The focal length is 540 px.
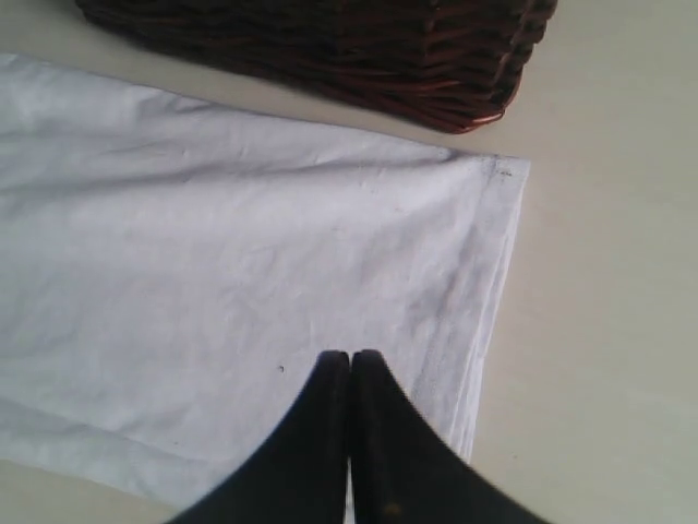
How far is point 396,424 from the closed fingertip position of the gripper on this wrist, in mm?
36

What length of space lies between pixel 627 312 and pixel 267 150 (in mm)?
223

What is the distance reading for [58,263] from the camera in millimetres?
301

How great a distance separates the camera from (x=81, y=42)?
357 mm

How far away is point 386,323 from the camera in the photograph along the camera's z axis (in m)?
0.291

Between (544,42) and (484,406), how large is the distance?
23.3cm

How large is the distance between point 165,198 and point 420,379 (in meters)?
0.177

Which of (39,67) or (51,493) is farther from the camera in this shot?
(39,67)

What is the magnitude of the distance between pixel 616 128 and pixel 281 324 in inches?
9.12

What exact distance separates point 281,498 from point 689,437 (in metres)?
0.280

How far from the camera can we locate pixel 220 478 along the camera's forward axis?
0.268 m

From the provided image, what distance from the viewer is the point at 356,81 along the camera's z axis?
0.314 m

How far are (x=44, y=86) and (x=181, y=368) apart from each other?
205mm

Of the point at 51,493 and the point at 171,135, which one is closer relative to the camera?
the point at 51,493

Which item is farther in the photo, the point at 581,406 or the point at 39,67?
the point at 39,67

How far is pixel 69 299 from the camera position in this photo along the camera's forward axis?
29.5 centimetres

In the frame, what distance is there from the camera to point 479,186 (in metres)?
0.317

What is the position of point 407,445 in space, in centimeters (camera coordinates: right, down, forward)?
(0.9, 3.0, 7.9)

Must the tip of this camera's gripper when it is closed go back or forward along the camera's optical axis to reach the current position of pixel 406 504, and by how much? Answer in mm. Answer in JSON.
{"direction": "back", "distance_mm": 56}

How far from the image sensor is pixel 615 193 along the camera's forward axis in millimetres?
314

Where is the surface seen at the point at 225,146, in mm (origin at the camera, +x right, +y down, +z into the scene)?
(-74, -57, 329)

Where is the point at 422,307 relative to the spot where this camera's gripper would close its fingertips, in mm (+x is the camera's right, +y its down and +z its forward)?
(40, 3, 173)

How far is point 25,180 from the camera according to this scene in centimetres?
31.9

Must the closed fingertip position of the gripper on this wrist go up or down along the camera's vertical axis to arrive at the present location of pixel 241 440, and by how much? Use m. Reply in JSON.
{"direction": "down", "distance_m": 0.067}

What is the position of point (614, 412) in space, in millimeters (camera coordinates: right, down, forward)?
(135, 86, 274)
